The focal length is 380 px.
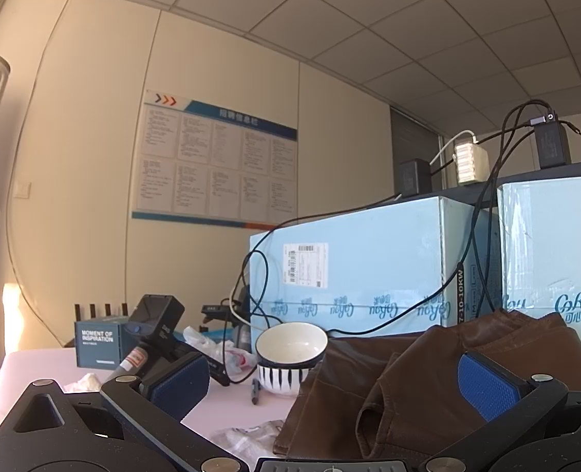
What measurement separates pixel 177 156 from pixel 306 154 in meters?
1.002

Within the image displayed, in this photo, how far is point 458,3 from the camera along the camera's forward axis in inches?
78.46

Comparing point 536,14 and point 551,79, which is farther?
point 551,79

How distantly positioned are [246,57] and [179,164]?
97.7 cm

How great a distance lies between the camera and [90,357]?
73.3cm

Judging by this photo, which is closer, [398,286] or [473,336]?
[473,336]

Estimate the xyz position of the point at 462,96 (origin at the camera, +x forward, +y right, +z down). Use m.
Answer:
(3.234, 1.592, -1.355)

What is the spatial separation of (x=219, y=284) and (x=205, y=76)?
134.7 cm

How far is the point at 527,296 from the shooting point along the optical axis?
35.7cm

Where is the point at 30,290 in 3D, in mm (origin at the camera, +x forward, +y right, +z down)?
(1605, -1324, 243)

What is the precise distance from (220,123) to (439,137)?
9.105ft

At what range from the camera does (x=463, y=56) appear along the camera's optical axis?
2.588 meters

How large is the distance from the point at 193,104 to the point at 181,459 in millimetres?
2459

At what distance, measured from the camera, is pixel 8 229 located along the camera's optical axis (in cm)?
156.2

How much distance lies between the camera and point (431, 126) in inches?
155.15

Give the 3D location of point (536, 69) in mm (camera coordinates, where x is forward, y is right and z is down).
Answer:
(2540, 2009, -1463)

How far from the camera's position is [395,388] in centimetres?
25.9

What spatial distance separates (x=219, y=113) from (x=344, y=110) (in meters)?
1.191

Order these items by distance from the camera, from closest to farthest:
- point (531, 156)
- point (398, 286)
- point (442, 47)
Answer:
1. point (398, 286)
2. point (442, 47)
3. point (531, 156)

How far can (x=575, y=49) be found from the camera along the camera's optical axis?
6.933 feet

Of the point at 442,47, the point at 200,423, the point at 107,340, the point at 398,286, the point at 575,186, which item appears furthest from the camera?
the point at 442,47

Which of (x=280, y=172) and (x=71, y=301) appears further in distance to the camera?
(x=280, y=172)

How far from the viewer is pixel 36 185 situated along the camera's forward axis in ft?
5.483
